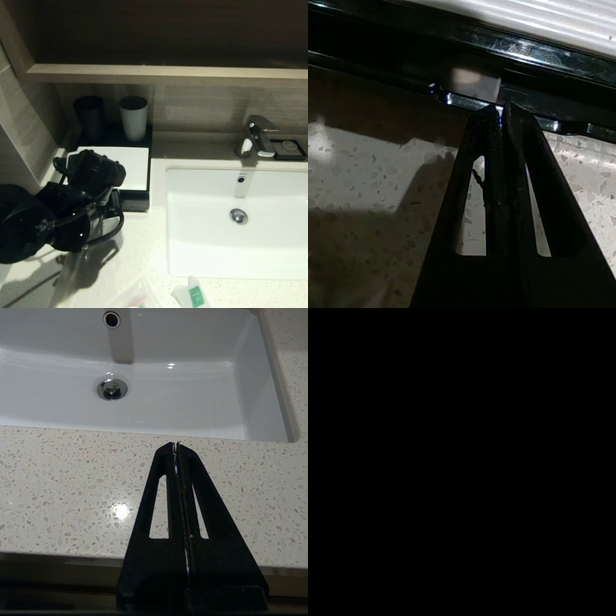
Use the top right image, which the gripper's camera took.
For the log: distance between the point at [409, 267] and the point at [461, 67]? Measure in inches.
3.3in
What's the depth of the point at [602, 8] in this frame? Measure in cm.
11.7cm
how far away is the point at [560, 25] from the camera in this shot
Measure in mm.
117mm
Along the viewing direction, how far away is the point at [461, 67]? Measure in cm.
12.7cm
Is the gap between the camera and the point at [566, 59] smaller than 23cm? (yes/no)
yes
